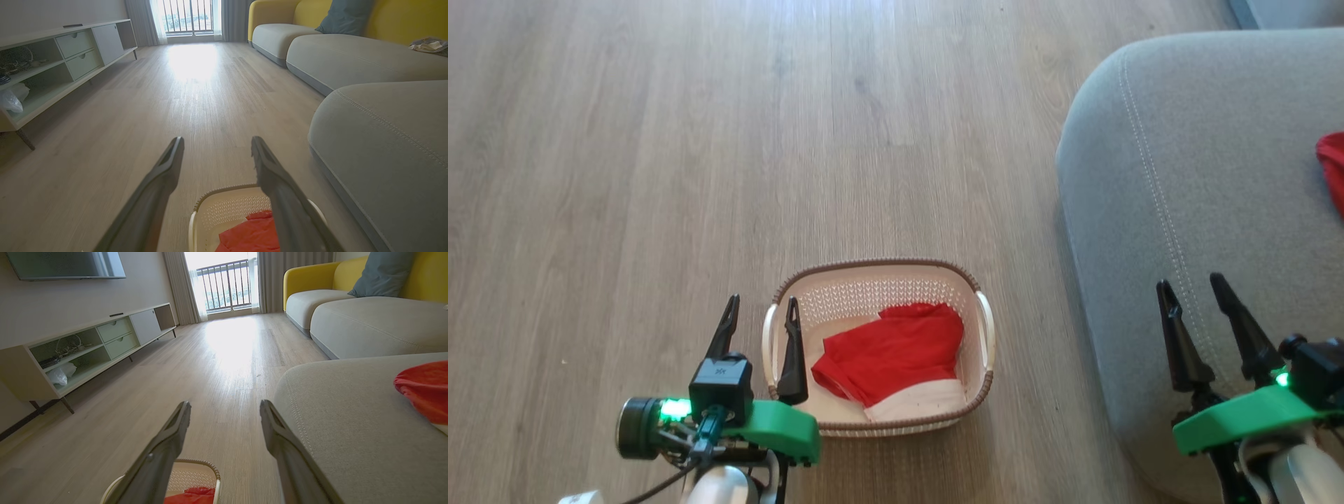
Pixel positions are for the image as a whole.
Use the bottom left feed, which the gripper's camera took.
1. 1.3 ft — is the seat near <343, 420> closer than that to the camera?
yes
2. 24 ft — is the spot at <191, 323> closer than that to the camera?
yes
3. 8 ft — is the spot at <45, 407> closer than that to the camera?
yes
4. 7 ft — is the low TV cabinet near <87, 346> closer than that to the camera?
yes
